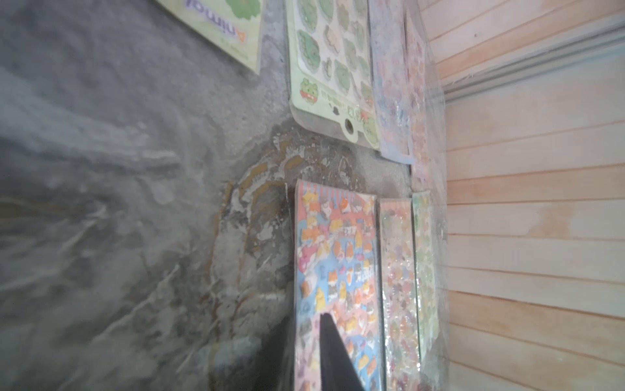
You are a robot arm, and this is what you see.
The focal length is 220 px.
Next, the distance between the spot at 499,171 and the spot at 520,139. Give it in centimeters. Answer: 6.9
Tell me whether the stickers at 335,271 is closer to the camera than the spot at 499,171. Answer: Yep.
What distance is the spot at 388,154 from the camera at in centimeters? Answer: 19.7
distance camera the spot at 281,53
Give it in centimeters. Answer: 10.1
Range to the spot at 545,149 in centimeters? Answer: 42.5
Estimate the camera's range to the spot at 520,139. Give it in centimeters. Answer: 44.7
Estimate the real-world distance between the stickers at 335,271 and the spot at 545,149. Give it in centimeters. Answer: 55.4
